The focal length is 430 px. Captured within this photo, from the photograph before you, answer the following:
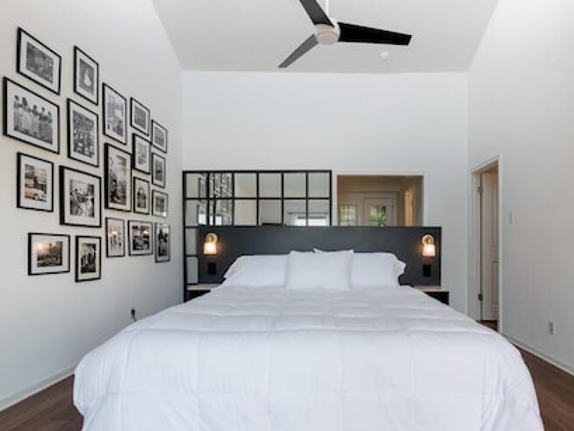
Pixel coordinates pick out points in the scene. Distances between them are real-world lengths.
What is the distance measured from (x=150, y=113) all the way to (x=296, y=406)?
11.9 ft

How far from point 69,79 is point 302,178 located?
8.73 ft

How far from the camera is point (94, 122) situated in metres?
3.46

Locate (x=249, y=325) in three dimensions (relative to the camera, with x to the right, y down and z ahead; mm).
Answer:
(-165, 495, 1930)

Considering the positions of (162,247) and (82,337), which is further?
(162,247)

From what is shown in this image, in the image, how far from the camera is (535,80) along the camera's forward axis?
3566 millimetres

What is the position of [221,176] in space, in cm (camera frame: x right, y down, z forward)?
(-78, -47, 526)

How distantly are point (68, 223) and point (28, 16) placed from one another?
1318 millimetres

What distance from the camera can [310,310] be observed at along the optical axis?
7.61 feet

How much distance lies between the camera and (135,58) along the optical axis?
165 inches

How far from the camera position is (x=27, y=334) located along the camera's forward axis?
2741mm

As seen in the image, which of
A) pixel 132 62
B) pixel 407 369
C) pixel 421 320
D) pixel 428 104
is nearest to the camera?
pixel 407 369

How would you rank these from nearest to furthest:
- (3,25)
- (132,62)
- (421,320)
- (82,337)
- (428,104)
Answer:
(421,320) < (3,25) < (82,337) < (132,62) < (428,104)

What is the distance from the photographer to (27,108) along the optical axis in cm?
276

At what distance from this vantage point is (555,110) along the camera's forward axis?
3.27 m

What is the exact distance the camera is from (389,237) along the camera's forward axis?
4565 millimetres

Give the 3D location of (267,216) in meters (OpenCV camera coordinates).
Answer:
(-0.22, 0.02, 5.07)

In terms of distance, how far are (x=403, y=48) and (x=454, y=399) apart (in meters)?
4.14

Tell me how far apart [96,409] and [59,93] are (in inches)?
87.1

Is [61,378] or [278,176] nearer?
[61,378]

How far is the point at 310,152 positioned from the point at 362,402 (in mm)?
3840

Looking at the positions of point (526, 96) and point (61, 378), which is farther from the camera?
point (526, 96)

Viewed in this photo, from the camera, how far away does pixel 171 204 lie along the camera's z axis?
16.4 ft
